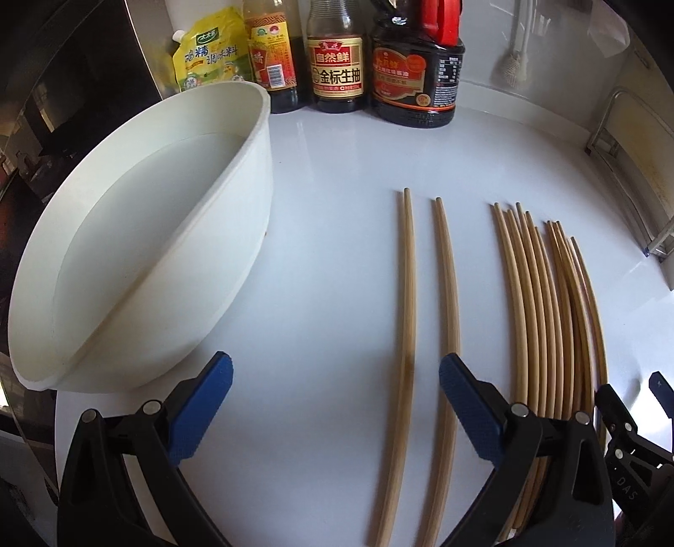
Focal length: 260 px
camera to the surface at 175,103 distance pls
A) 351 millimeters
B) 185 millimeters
B) 185 millimeters
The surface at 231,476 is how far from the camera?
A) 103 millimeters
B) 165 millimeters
A) 103 millimeters
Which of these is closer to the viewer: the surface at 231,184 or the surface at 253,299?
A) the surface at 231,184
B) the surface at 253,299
A) the surface at 231,184
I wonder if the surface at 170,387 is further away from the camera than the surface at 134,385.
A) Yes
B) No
A) Yes
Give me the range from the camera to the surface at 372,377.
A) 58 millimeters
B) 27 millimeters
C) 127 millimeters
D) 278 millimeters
C) 127 millimeters
